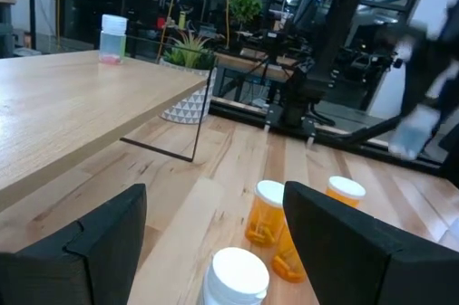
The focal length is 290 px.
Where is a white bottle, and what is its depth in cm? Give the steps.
Location: (236, 279)
Edge pixels: (204, 276), (268, 276)
Size in the image = 268 - 204 = 64 px
Actual size ≈ 4.3 cm
Depth = focal length * actual size / size in the image = 290 * 4.3 / 64 = 19.5 cm
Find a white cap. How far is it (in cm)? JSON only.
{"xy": [343, 185], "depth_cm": 37.7}
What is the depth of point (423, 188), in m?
0.585
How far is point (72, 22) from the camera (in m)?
3.994
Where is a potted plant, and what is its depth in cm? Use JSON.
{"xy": [188, 57], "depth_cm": 63.8}
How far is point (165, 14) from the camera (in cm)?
360.5
